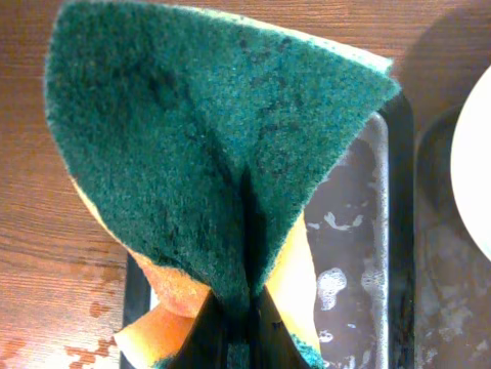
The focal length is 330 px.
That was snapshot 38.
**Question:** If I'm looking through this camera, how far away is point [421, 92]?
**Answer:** 0.256 metres

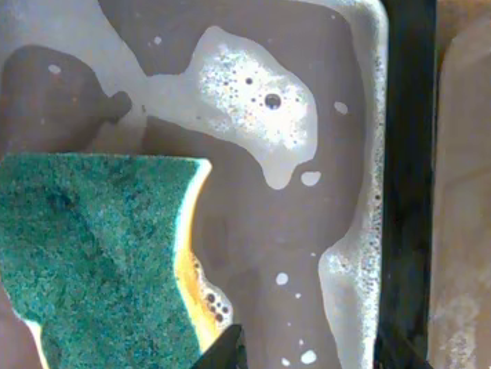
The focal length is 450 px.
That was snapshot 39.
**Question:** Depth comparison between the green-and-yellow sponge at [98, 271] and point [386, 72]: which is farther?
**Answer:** point [386, 72]

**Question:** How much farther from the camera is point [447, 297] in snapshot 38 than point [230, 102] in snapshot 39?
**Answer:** 0.036 metres

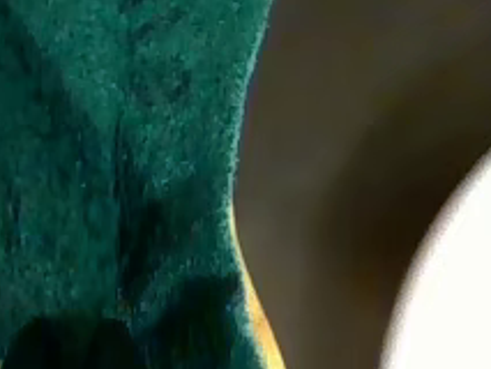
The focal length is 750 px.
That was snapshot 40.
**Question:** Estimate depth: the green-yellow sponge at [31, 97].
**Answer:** 0.103 metres

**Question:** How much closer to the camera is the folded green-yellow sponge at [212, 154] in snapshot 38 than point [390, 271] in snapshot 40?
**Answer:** 0.121 metres

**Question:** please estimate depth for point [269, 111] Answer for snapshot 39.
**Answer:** 0.199 metres

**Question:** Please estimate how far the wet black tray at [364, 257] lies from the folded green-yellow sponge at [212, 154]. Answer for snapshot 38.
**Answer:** 0.191 metres

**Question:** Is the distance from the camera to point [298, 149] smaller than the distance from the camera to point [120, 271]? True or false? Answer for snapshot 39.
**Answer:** false

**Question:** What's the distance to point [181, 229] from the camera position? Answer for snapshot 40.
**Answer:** 0.110 metres

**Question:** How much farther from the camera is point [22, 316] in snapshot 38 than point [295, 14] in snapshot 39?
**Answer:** 0.071 metres

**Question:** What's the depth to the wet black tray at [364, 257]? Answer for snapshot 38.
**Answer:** 0.244 metres

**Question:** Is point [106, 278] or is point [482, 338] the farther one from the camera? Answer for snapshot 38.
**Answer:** point [106, 278]

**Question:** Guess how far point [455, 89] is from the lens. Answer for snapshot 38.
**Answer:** 0.253 metres

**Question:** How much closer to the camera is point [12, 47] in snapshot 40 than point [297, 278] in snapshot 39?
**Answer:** 0.088 metres

